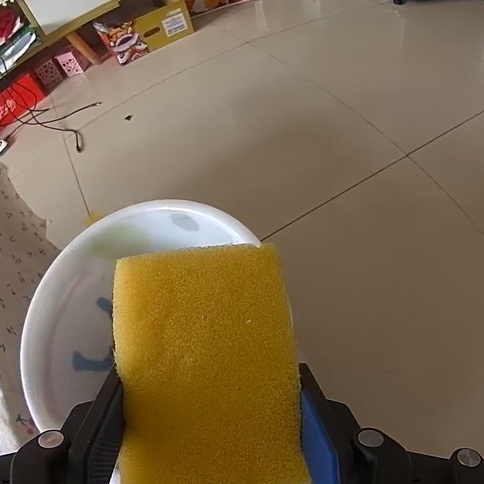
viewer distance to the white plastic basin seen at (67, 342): 26.0 centimeters.
